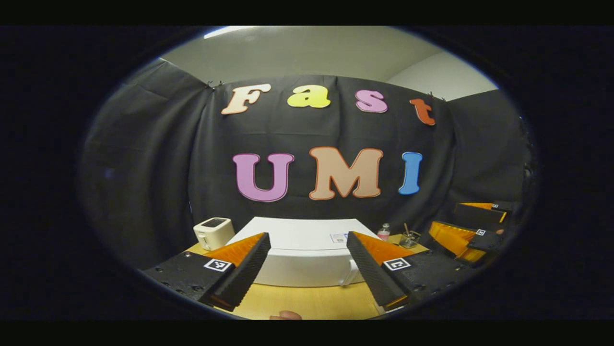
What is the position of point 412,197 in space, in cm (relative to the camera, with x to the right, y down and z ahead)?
(49.6, 11.2, 59.1)

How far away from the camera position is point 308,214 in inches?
25.61

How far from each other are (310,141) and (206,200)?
0.598 metres

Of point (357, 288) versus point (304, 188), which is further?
point (304, 188)

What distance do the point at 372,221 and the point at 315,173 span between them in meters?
0.371

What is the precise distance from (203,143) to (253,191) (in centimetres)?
37.3

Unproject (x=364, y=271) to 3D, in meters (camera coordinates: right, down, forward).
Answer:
(0.037, 0.069, 0.075)

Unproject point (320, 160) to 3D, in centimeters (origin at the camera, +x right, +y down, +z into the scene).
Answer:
(5.4, -7.6, 61.7)

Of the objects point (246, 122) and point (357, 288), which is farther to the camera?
point (246, 122)

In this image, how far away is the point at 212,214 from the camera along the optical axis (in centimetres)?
64.7

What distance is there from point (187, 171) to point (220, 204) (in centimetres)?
28.9

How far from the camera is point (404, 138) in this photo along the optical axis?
0.605 m

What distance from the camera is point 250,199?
63.7cm

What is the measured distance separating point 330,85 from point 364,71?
1.391 feet

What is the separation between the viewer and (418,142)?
593 mm

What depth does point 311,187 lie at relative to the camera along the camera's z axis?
2.080 ft

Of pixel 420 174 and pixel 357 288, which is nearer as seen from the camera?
pixel 357 288

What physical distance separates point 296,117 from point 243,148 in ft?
0.897

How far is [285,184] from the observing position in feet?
2.070

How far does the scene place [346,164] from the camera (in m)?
0.623

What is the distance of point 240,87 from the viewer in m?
0.573
